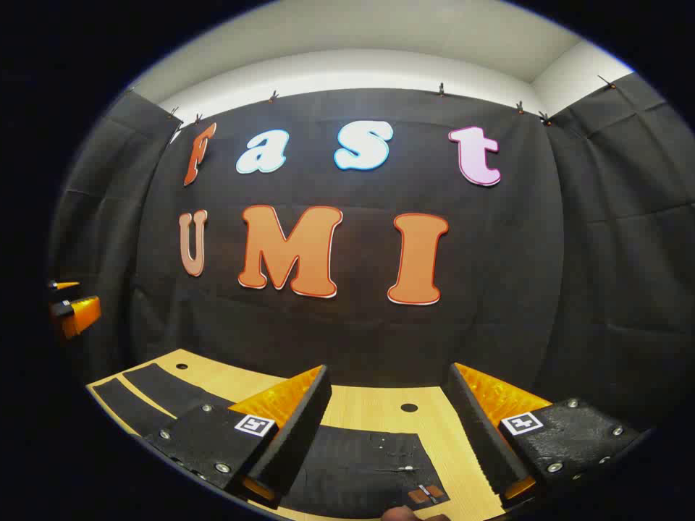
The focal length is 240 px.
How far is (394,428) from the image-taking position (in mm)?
467

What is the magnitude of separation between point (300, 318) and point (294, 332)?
0.208ft

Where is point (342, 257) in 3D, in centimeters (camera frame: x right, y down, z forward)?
(-1.7, -0.9, 69.4)

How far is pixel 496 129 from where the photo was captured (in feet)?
1.96

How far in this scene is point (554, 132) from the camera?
513 millimetres

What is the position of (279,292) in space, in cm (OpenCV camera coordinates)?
(-22.6, 11.6, 73.3)

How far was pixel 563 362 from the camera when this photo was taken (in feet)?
1.51

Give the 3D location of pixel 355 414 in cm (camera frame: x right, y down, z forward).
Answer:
(0.2, 51.1, 54.6)

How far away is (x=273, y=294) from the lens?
2.418 ft

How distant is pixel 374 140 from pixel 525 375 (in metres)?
1.13

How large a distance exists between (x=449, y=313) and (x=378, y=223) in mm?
386

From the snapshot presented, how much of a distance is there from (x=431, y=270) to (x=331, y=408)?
574 millimetres

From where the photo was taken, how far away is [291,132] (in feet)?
2.35

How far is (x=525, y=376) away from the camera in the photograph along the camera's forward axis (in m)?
0.59

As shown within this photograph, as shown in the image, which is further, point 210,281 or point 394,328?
point 210,281

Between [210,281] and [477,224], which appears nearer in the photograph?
[477,224]

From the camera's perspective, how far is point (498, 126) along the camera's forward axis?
1.952ft

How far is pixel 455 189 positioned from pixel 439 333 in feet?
1.73

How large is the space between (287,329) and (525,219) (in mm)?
905

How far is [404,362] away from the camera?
69.0 centimetres

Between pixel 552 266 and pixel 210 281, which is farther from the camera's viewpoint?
pixel 210 281
